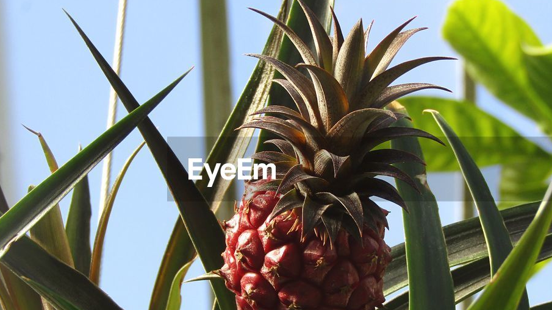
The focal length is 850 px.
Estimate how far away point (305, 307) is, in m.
0.44
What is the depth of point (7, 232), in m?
0.42
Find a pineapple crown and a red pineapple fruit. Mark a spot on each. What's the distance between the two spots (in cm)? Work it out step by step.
Pineapple crown: pixel (337, 126), depth ≈ 45.4 cm
Red pineapple fruit: pixel (322, 189), depth ≈ 45.8 cm
Gap in the image plane ≈ 3.4 cm
Depth gap = 45.8 − 45.4 = 0.4 cm
Straight-line distance = √(gap in the image plane² + depth gap²) = √(3.4² + 0.4²) = 3.4 cm
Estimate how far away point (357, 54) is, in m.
0.47
